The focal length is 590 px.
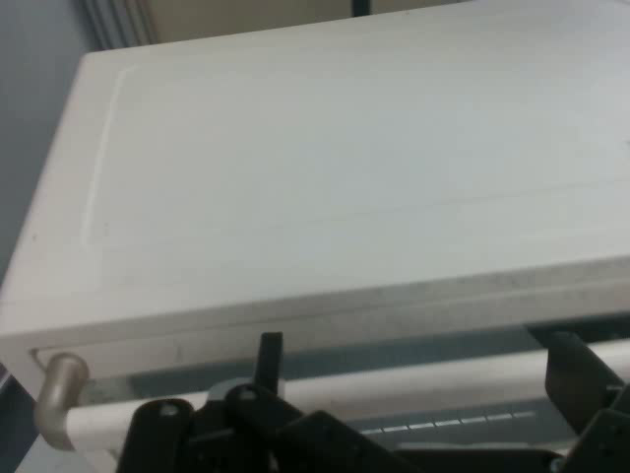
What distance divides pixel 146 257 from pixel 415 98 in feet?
0.704

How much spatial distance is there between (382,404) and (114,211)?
199 millimetres

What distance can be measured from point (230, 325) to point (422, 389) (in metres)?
0.105

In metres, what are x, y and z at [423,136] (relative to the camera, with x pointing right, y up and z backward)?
(0.070, 0.065, -0.388)

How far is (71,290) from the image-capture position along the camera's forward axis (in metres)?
0.325

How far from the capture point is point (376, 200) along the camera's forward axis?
1.147 feet

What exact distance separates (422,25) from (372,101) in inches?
4.29

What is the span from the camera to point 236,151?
0.396 meters

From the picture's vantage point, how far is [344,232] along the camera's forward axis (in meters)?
0.335

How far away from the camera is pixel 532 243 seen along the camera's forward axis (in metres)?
0.316

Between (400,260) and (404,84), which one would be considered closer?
(400,260)

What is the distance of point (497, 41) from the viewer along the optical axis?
17.95 inches

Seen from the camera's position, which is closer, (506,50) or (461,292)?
(461,292)

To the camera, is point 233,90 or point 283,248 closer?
point 283,248

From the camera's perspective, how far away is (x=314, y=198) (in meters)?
0.356

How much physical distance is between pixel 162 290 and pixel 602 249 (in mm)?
230

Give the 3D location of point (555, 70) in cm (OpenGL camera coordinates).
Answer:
(16.9, 11.6, -42.3)

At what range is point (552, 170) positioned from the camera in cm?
35.2

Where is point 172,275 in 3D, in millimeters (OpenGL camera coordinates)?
(-78, -22, -325)

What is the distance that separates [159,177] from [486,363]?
229mm

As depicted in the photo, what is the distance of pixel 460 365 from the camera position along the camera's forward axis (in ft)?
0.934
